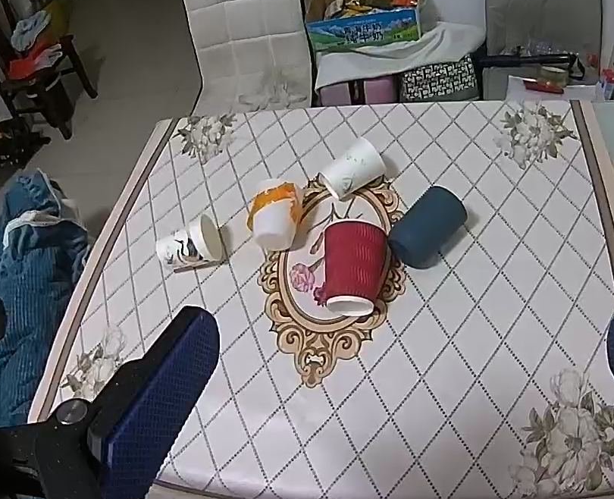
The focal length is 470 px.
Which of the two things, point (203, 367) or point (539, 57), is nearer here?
point (203, 367)

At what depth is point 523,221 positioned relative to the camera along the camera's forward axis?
63.4 cm

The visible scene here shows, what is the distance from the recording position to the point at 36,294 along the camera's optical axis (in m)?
1.057

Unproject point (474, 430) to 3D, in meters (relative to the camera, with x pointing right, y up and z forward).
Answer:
(0.184, -0.219, 0.492)

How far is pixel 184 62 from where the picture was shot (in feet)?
8.391

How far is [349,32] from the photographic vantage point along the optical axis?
49.29 inches

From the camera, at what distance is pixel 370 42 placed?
1.262 meters

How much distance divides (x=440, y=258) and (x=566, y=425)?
0.290 m

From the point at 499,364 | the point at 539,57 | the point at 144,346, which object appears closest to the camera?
the point at 499,364

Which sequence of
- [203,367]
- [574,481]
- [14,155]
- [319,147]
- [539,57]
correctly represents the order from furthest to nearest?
1. [14,155]
2. [539,57]
3. [319,147]
4. [574,481]
5. [203,367]

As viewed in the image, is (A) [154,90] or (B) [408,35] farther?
(A) [154,90]

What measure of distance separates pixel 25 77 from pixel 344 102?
6.050ft

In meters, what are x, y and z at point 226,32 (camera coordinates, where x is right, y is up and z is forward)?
(-0.294, 0.694, 1.402)

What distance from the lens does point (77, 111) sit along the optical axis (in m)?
2.527

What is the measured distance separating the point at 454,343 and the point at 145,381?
523 millimetres

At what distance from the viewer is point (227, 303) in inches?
26.43

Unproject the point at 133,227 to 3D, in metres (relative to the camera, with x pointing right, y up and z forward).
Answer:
(-0.318, 0.030, 0.805)

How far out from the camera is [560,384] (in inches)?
19.33

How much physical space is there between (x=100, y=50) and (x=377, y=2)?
8.360 ft

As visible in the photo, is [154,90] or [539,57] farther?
[154,90]

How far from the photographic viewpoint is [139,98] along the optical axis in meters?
2.441

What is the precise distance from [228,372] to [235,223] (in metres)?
0.254

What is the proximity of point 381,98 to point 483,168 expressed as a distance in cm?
72.0
